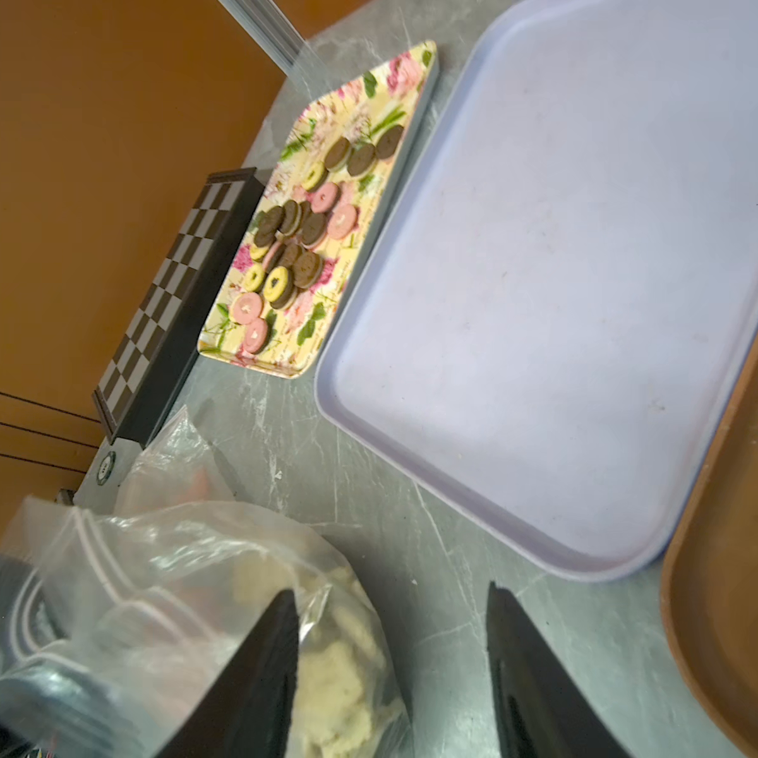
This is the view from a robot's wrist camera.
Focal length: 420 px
To reach the lilac tray seen at 534,356, the hand has to go right.
To reach the floral tray seen at 378,103, the hand has to go left.
To reach the bag seen at 96,667, the hand has to go left.
To face the bag seen at 96,667 head-on, the arm should shift in its camera frame down.
